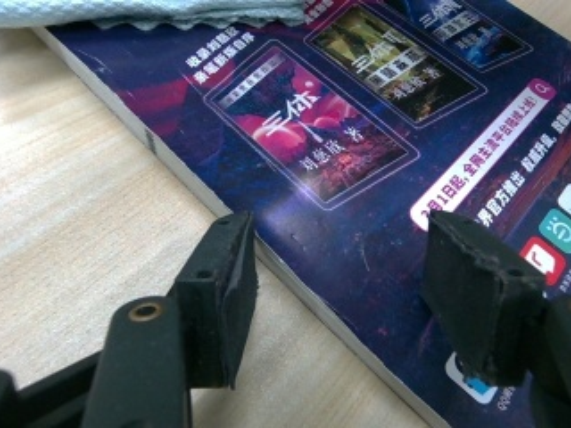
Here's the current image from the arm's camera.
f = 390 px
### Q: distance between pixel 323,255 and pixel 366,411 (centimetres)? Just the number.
4.1

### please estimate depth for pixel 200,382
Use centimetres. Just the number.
7.0

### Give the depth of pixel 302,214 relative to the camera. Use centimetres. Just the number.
11.1

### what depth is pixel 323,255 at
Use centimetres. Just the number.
10.6

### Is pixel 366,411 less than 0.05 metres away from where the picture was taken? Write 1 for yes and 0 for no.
0

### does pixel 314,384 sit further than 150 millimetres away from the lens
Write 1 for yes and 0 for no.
0

